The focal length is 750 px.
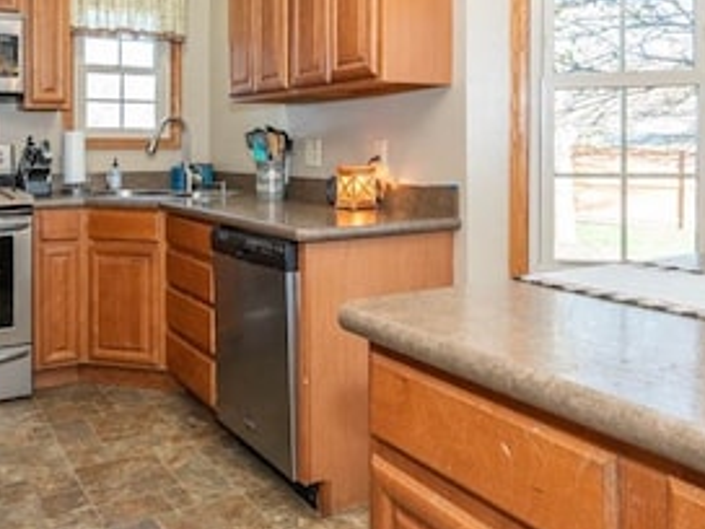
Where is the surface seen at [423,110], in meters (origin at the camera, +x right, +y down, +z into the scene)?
(0.26, -0.59, 2.87)

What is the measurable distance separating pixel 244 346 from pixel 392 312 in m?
1.71

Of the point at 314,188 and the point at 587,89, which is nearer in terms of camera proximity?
the point at 587,89

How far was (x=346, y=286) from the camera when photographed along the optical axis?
254 centimetres

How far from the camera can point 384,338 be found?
1059mm

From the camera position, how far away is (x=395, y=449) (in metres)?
1.10

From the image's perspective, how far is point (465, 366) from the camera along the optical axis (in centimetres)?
92

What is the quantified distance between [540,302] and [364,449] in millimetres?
1523

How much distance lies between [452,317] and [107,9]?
3734mm

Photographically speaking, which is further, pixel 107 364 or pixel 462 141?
pixel 107 364

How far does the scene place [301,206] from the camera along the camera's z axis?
336cm

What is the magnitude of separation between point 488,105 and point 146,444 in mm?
1886

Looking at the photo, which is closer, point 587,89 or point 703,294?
point 703,294

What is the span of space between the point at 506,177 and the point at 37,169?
8.32ft

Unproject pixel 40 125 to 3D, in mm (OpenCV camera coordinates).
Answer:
(-1764, -779, 4043)

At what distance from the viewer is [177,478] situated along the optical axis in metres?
2.71

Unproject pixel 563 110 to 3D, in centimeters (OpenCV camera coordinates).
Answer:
(74, -55, 273)

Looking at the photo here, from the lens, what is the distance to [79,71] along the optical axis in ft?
13.7

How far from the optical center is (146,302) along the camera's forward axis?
3.58 meters

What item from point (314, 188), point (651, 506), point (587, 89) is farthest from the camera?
point (314, 188)

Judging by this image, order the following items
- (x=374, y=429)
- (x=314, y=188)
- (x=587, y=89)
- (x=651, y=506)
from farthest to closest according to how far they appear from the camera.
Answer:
(x=314, y=188) → (x=587, y=89) → (x=374, y=429) → (x=651, y=506)

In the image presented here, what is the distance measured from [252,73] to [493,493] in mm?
2711

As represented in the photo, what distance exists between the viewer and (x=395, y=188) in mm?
3011
